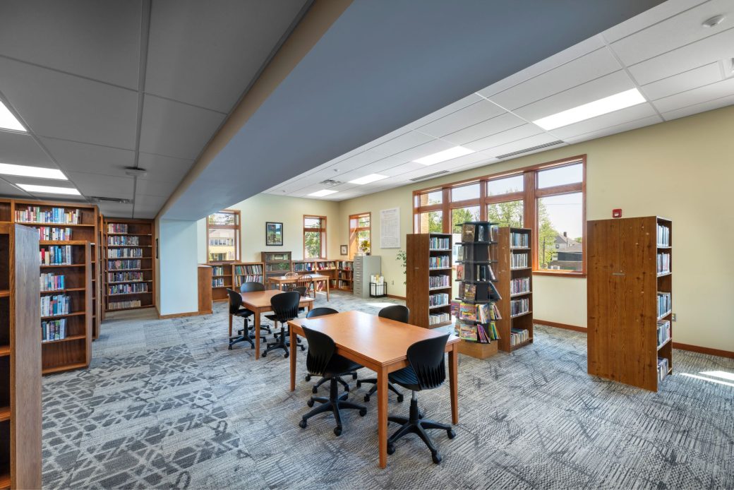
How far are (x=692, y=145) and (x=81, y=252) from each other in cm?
846

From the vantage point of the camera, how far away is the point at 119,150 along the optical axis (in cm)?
292

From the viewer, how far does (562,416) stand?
109 inches

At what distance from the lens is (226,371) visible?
391 cm

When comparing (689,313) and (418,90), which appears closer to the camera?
(418,90)

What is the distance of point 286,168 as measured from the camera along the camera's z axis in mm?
3018

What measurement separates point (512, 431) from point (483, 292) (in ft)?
6.66

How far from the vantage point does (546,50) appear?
1284mm

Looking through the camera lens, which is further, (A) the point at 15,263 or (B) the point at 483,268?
(B) the point at 483,268

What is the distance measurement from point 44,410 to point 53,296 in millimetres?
1593

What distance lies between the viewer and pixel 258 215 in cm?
958

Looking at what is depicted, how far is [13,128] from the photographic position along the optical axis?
8.00 feet

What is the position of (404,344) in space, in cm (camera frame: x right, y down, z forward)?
(32, 84, 260)

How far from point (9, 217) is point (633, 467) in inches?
338

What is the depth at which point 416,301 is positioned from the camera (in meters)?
5.55

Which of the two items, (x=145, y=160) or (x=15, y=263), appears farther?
(x=145, y=160)

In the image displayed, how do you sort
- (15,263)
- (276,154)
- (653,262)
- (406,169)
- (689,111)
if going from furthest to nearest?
(406,169), (689,111), (653,262), (276,154), (15,263)

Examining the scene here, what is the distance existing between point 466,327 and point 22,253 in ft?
14.2

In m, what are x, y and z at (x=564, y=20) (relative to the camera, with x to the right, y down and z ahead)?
(0.71, -0.81, 1.10)

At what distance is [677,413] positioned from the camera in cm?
281

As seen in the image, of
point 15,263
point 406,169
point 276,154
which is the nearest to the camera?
point 15,263

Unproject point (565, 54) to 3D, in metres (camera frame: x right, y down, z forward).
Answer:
(1.84, -1.76, 2.83)

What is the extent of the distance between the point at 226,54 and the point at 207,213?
509cm
